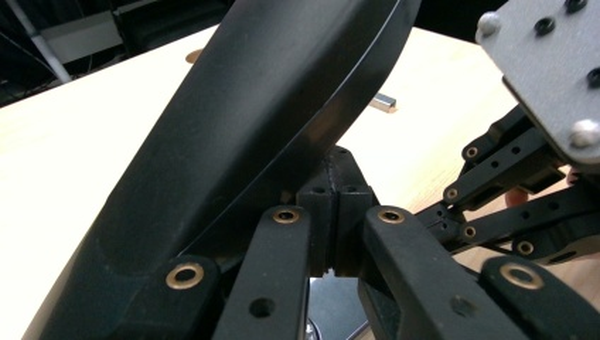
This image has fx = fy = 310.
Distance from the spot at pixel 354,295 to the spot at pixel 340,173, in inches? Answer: 4.1 in
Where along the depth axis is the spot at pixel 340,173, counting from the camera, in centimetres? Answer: 9.5 cm
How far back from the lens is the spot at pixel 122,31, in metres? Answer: 1.128 m
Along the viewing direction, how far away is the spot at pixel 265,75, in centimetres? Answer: 7.7 cm
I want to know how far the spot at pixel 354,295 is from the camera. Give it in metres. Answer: 0.172 m
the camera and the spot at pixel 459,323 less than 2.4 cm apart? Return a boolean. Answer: False
